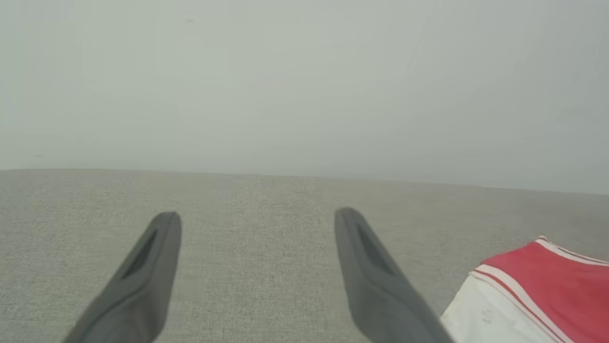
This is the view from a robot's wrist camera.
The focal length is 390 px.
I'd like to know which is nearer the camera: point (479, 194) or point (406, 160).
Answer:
The closer one is point (479, 194).
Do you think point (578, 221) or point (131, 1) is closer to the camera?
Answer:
Point (578, 221) is nearer.
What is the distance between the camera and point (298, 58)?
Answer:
Somewhere near 0.611 m.
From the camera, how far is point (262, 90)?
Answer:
Estimated at 0.626 m.
